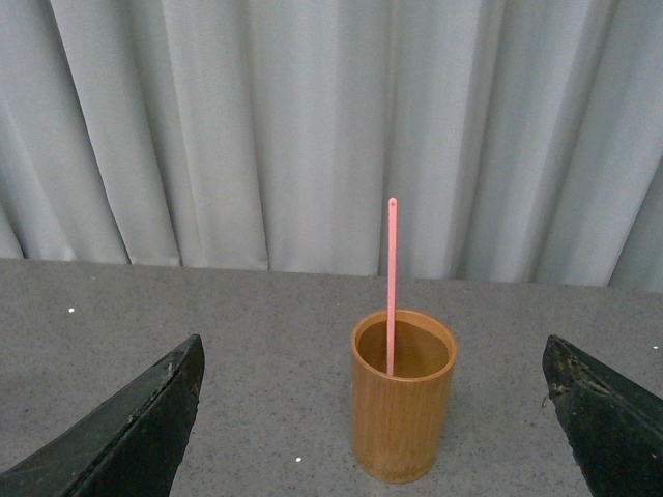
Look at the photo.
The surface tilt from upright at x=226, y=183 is 3°.
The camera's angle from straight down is 60°.
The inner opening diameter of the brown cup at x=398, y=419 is 7.4 cm.
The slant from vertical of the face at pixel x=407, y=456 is 0°.
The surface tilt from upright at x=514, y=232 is 0°.
